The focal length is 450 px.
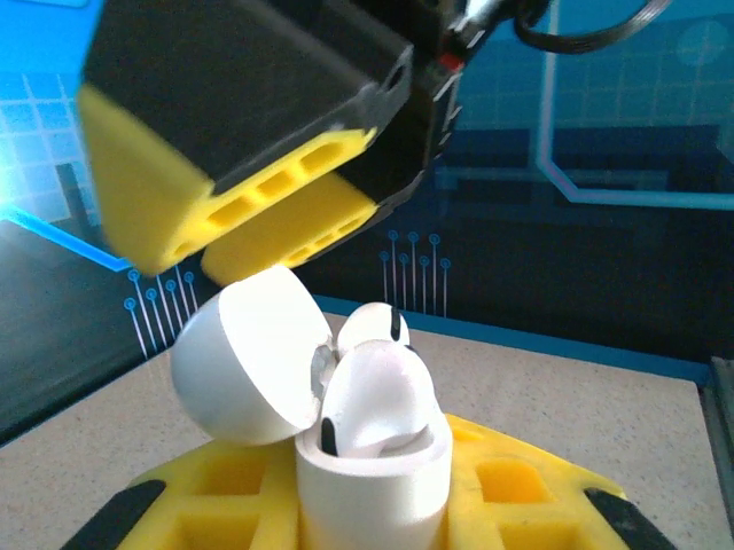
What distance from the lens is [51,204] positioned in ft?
1.810

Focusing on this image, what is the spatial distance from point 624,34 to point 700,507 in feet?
1.391

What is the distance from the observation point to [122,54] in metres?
0.083

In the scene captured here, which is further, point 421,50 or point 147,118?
point 421,50

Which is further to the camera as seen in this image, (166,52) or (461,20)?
(461,20)

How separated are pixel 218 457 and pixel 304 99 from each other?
62mm

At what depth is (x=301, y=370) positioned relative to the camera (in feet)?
0.225

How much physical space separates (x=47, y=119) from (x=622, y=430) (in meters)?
0.751

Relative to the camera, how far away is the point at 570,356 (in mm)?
616

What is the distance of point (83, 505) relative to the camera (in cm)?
42.4

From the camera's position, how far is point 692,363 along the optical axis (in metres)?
0.581

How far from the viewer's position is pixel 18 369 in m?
0.543

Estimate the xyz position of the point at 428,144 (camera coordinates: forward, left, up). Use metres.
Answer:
(0.138, -0.019, 0.040)

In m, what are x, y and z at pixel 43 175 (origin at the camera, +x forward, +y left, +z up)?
(0.540, 0.396, 0.121)

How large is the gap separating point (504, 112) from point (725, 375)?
42.5cm

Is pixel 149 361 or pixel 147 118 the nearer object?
pixel 147 118

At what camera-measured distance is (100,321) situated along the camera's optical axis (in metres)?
0.625

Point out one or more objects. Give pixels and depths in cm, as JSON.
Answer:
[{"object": "white charging case", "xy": [369, 481], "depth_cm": 5.2}]
